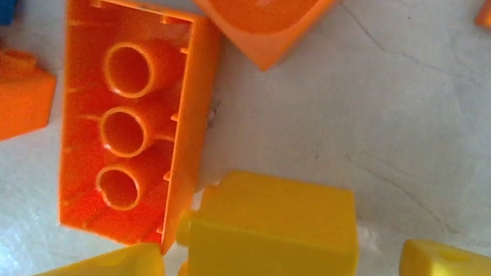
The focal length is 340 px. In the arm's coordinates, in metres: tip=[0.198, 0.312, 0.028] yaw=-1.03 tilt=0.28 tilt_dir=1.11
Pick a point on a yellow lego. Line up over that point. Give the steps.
Yellow lego: at (268, 272)
Where the gripper would land: (280, 259)
Error right in the picture ≈ -0.001 m
Error up in the picture ≈ 0.006 m, after correcting for the viewing angle (in raw pixels, the point is below the landing spot)
Picture right, in the arm's axes = (cos(yaw), sin(yaw)) = (cos(-1.03), sin(-1.03)) = (0.515, -0.857)
Picture up, in the arm's axes = (-sin(yaw), cos(yaw)) = (0.857, 0.515)
Move = error right × picture right + error up × picture up = -0.001 × (0.515, -0.857) + 0.006 × (0.857, 0.515) = (0.005, 0.004) m
Target = tip + move = (0.198, 0.312) + (0.005, 0.004) = (0.203, 0.316) m
Distance to move = √(0.005² + 0.004²) = 0.006 m
Lined up already (within 0.02 m)? 0.006 < 0.02, so yes
